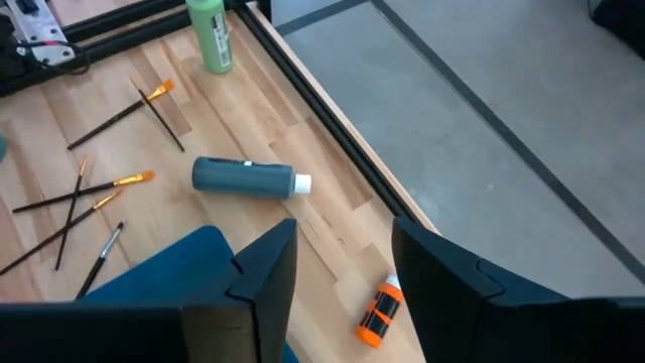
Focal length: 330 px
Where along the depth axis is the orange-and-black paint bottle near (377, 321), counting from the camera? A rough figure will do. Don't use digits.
Forty-one centimetres
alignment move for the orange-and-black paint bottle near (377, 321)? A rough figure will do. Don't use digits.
Six centimetres to the right, twenty-six centimetres down
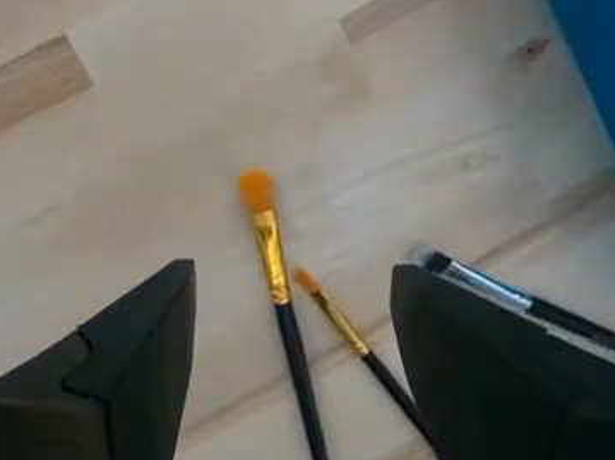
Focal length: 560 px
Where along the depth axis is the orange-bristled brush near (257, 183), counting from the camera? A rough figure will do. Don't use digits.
Twenty-two centimetres
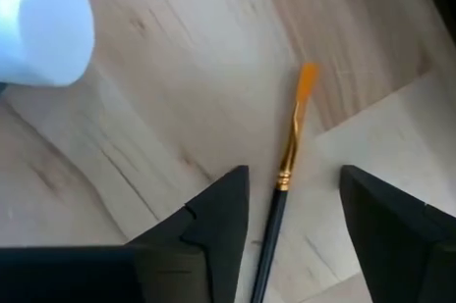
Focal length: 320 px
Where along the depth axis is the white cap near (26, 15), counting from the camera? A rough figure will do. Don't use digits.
Seven centimetres
